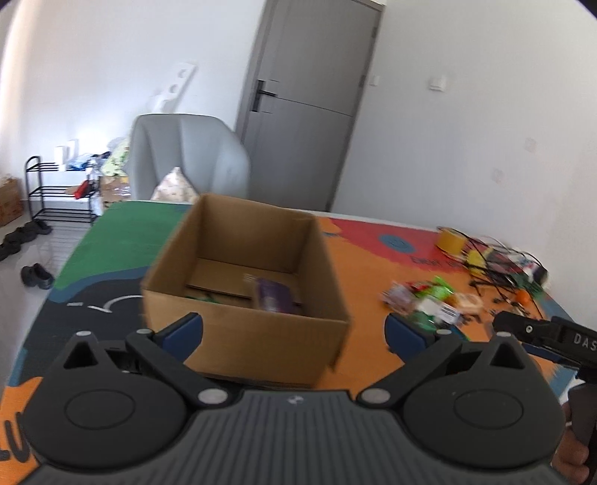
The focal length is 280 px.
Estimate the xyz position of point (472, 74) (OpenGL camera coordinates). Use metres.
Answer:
(0.839, 0.820, -0.910)

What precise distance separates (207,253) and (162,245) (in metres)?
0.092

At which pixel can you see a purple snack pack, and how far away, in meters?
(274, 295), 0.294 meters

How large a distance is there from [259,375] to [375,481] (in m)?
0.201

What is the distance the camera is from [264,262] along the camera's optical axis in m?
0.397

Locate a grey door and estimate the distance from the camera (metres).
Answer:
(306,105), 1.859 metres

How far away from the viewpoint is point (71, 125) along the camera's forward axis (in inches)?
55.05

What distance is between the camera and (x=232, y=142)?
973mm

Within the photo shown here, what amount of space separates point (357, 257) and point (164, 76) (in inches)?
71.73

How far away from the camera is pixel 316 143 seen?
2.041 metres

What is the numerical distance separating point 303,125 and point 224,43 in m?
0.865

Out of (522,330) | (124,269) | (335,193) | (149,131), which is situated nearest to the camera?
(522,330)

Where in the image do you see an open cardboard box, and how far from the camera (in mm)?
(239, 269), 388 mm

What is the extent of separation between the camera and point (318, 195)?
7.470 ft

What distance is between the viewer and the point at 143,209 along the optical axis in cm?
50.3

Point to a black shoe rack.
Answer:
(56,190)

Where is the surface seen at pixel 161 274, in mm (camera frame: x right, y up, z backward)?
(-110, -21, -211)

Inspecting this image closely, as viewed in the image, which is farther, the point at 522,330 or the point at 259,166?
the point at 259,166

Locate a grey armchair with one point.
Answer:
(187, 157)

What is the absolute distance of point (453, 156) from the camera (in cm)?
109.7

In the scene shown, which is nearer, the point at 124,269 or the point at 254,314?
the point at 254,314

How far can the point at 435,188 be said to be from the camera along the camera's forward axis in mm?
1219
